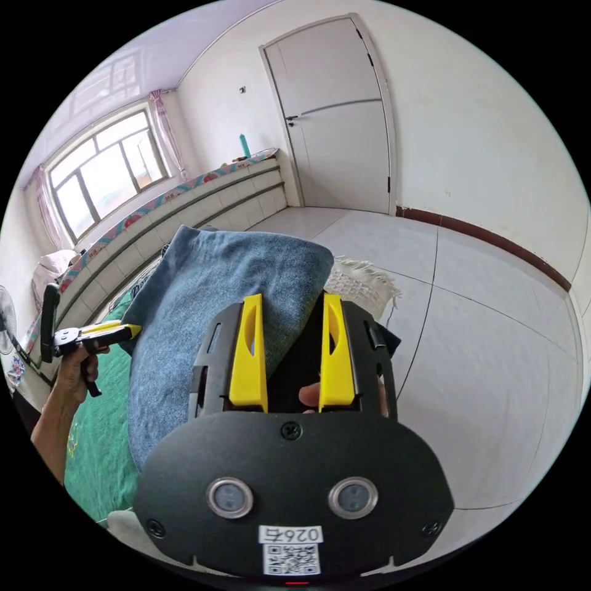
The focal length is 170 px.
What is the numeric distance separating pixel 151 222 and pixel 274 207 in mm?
1612

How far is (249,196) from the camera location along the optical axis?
6.300 ft

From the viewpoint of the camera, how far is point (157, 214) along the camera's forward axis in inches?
47.76

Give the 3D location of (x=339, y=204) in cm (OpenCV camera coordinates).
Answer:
(53.4, -117.4, 192.5)

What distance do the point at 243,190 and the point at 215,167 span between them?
166.2cm

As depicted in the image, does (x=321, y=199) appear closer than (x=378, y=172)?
No

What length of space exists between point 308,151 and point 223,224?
1347mm

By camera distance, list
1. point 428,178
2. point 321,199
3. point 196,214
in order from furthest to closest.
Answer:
point 321,199, point 196,214, point 428,178

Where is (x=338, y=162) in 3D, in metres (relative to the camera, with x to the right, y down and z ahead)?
(0.463, -1.506, 1.539)

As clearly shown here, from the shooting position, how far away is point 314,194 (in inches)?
79.83

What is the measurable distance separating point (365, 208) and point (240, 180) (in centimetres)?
153.9

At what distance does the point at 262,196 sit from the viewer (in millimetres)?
2056

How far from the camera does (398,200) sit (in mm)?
1483

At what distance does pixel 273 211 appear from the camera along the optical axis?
7.521 ft

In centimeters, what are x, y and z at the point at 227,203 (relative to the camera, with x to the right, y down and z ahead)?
(-80.9, -111.1, 175.0)

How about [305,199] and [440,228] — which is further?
[305,199]

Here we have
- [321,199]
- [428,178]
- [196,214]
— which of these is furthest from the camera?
[321,199]

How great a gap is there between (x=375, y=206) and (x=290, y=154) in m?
1.25

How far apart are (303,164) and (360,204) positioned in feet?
2.89

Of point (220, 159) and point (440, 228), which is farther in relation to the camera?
point (220, 159)

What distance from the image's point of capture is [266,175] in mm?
1954

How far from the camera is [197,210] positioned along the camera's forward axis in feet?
4.96

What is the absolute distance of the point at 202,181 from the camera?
4.681ft
